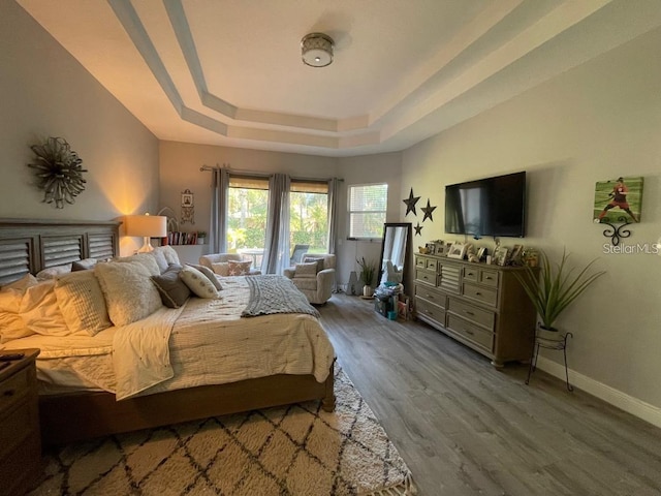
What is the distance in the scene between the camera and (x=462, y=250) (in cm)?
353

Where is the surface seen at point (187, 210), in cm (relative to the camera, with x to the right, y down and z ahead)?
(-250, -66, 508)

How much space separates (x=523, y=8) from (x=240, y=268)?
4224mm

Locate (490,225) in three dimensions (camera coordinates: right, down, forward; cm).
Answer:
(180, -25, 329)

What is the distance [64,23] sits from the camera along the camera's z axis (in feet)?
6.70

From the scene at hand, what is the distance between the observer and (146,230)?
11.3 ft

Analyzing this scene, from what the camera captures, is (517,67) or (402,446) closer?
(402,446)

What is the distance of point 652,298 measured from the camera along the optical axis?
2082mm

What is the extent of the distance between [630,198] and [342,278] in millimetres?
4370

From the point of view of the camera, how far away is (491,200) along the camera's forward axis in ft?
10.7

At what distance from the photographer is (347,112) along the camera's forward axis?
432 centimetres

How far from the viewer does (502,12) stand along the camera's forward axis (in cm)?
211

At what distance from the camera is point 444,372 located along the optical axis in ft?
8.93

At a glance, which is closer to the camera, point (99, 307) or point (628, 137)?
point (99, 307)

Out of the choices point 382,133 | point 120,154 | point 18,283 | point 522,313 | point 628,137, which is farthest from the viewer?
point 382,133

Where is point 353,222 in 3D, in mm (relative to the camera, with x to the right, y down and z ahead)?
(469, -510, 5871)

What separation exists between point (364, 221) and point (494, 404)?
157 inches

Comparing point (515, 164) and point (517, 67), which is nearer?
point (517, 67)

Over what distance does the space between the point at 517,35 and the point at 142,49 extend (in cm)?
305

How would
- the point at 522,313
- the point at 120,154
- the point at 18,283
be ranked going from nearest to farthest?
the point at 18,283 → the point at 522,313 → the point at 120,154

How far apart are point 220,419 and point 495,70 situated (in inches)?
141

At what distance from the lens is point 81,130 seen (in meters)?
2.62

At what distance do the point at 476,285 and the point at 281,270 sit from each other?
3.44 m
